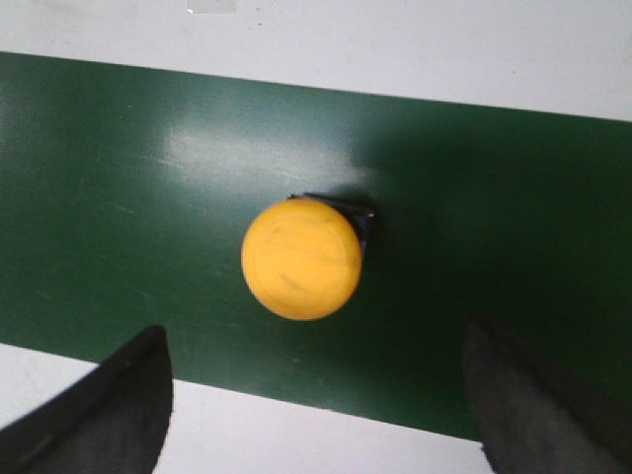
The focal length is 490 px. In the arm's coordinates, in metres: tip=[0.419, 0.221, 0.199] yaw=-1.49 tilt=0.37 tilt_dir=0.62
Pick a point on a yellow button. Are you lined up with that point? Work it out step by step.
Yellow button: pixel (301, 256)
Where the gripper would land: (369, 285)
Error right in the picture ≈ -0.011 m
Error up in the picture ≈ 0.022 m
Picture right, in the arm's axes = (cos(yaw), sin(yaw)) = (cos(-1.49), sin(-1.49)) = (0.081, -0.997)
Picture up, in the arm's axes = (-sin(yaw), cos(yaw)) = (0.997, 0.081)
Move = error right × picture right + error up × picture up = -0.011 × (0.081, -0.997) + 0.022 × (0.997, 0.081) = (0.021, 0.013) m
New position = tip + move = (0.419, 0.221) + (0.021, 0.013) = (0.440, 0.234) m
Length of the move = √(0.021² + 0.013²) = 0.025 m
Lined up (within 0.02 m)? 0.025 ≥ 0.02, so no
